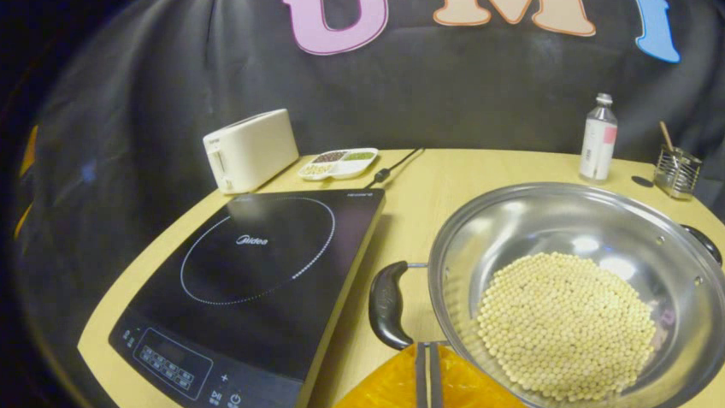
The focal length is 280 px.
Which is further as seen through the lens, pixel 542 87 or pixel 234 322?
pixel 542 87

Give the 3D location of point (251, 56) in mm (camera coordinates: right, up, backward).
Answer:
(-354, 489, -645)

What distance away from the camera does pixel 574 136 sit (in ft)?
1.598

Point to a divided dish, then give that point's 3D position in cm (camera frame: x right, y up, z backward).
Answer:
(338, 163), at (-5.4, 10.0, -60.1)

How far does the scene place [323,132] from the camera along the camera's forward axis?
0.722 metres

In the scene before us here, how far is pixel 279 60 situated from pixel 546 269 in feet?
2.603

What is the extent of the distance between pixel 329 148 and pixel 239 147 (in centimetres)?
27.7

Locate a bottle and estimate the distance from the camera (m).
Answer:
[598, 138], 0.340 m

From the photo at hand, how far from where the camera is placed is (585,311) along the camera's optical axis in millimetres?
163

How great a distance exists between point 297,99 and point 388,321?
27.66 inches

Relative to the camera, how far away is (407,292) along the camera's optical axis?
261mm

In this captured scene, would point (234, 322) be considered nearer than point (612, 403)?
No

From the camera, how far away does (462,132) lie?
0.598 m

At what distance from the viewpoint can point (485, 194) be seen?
24.8 centimetres

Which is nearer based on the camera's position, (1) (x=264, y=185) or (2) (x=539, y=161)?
(2) (x=539, y=161)

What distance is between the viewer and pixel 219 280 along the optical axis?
0.256 metres

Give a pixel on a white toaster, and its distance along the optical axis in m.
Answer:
(250, 149), 0.550 m

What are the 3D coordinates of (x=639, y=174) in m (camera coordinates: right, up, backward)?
(0.608, 0.106, -0.379)

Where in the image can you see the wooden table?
(468, 176)

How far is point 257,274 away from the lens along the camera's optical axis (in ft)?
0.834

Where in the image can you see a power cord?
(398, 163)

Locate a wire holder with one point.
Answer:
[677,170]
